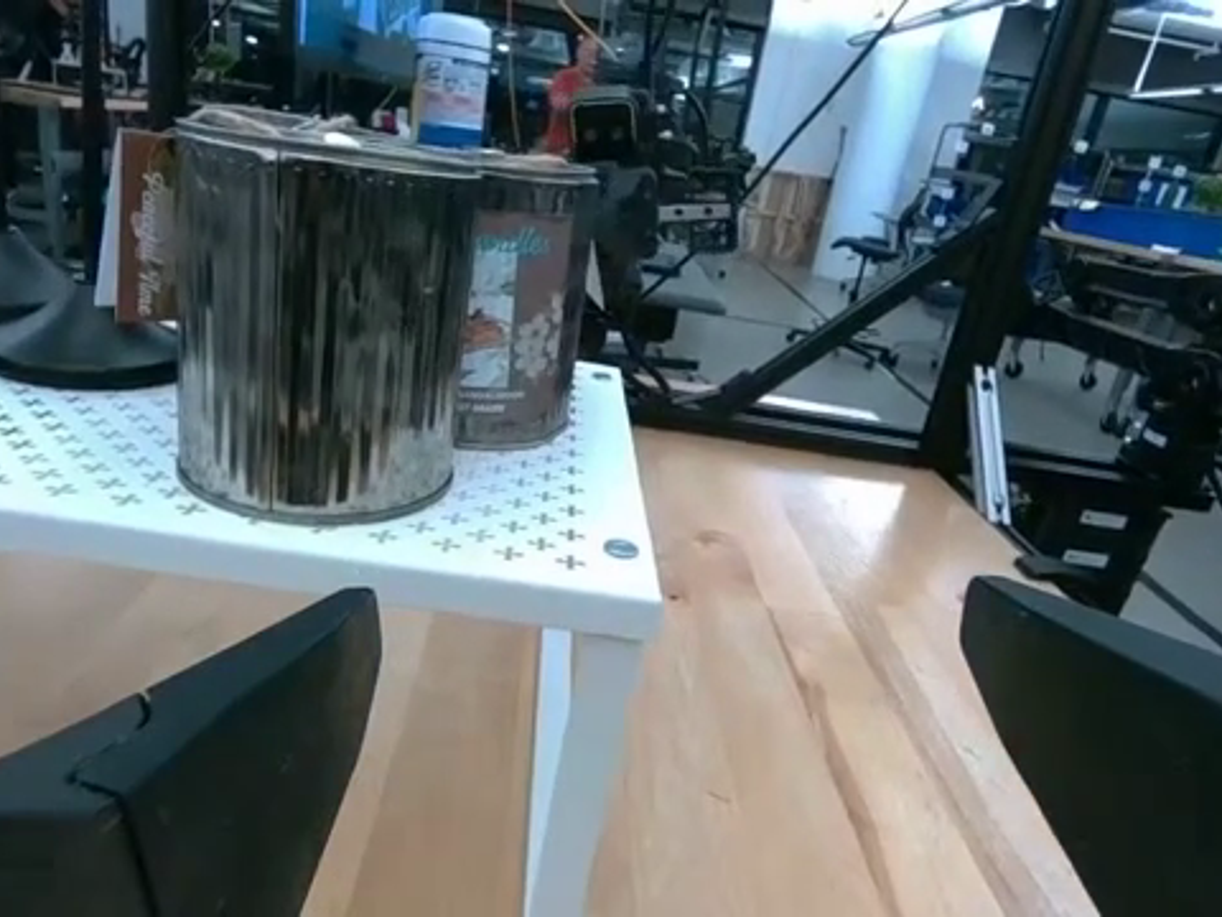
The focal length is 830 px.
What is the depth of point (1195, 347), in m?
0.744
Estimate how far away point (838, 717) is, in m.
0.403
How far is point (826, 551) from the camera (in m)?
0.579
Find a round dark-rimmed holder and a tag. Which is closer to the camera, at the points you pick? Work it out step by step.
Round dark-rimmed holder: at (64, 347), depth ≈ 27.1 cm
Tag: at (138, 230), depth ≈ 21.6 cm
Comparison: 21.6 < 27.1
Closer to the camera: tag
